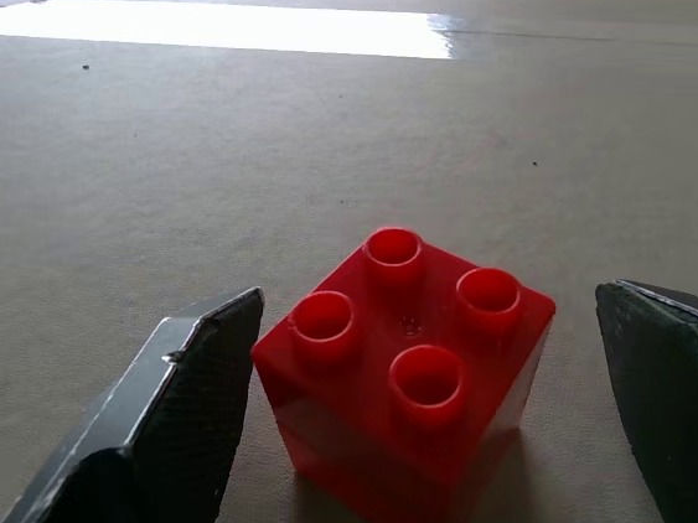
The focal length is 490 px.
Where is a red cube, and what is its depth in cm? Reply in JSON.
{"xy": [408, 377], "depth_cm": 6.9}
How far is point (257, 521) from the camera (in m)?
0.08
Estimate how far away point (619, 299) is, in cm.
9.0
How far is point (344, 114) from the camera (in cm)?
18.1
